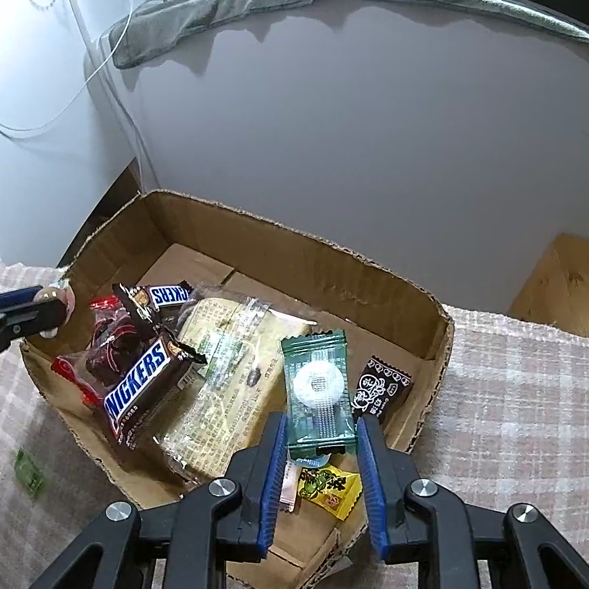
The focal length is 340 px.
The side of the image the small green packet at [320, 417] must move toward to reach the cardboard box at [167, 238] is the left.
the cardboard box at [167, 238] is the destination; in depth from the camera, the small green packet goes farther
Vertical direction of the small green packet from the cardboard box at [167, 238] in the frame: down
